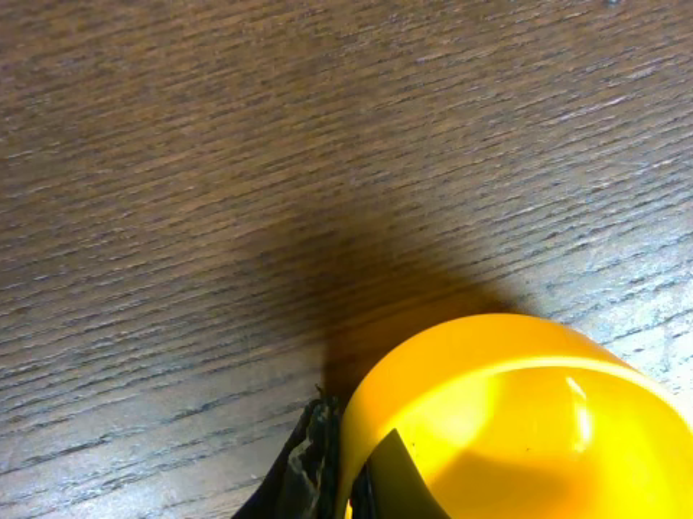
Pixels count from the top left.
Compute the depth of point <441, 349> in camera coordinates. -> 3.5 inches
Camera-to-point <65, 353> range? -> 3.7 inches
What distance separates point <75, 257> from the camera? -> 3.5 inches
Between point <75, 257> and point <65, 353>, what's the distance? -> 0.8 inches
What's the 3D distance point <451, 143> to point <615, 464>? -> 3.0 inches
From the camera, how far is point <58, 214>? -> 3.4 inches
